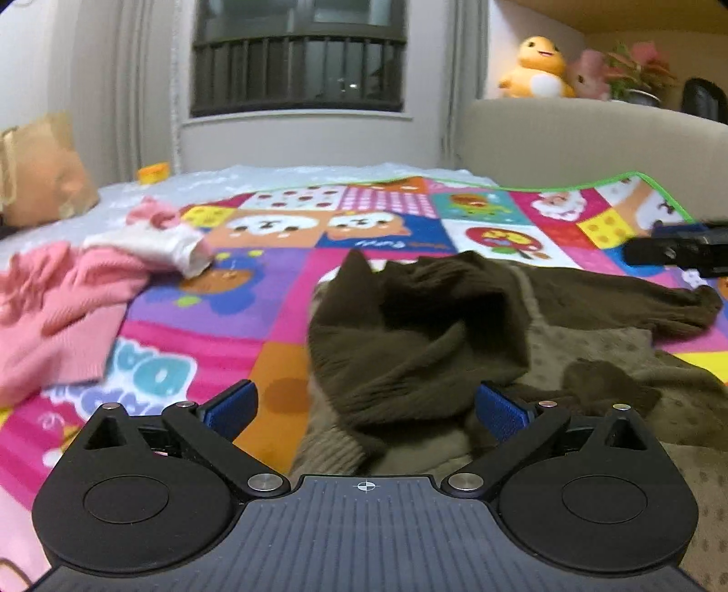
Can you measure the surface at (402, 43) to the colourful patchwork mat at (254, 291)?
approximately 2.25 meters
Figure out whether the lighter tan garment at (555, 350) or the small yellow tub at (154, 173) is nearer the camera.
the lighter tan garment
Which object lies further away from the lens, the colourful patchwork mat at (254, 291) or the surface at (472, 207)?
the surface at (472, 207)
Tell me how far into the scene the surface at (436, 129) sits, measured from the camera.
approximately 2.01 meters
